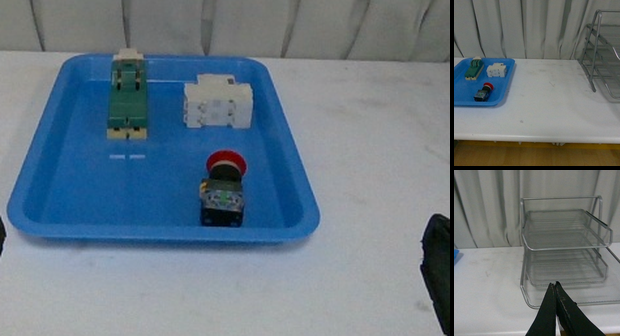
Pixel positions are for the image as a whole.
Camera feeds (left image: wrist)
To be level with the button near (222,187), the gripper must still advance 28.3 cm.
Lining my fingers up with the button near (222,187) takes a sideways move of 4.9 cm right.
